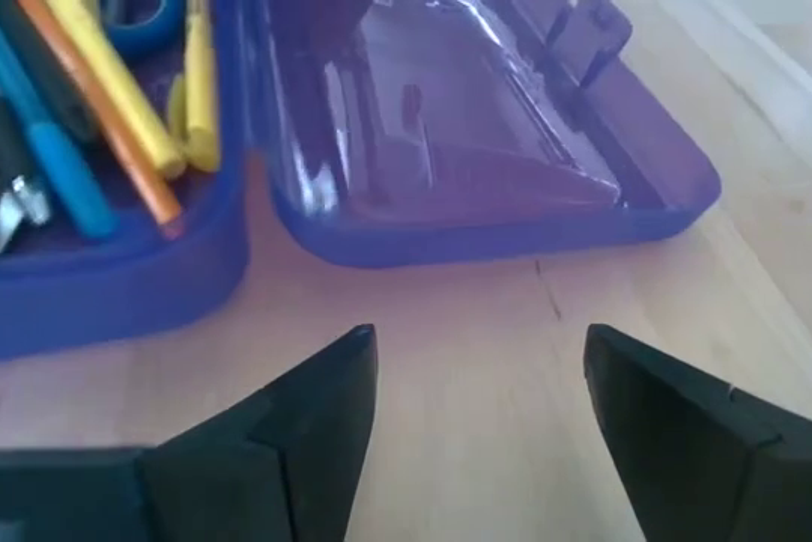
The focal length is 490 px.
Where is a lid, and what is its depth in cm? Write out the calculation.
Position in the image: (475, 167)
Edges: (263, 133), (686, 133)
Size in pixels = 686 − 263 = 423 px
Real size ≈ 15.9 cm
Depth = focal length × real size ÷ size in pixels = 490 × 15.9 ÷ 423 = 18.4 cm
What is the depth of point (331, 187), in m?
0.159
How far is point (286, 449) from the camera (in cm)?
5.8
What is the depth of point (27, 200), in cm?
12.8
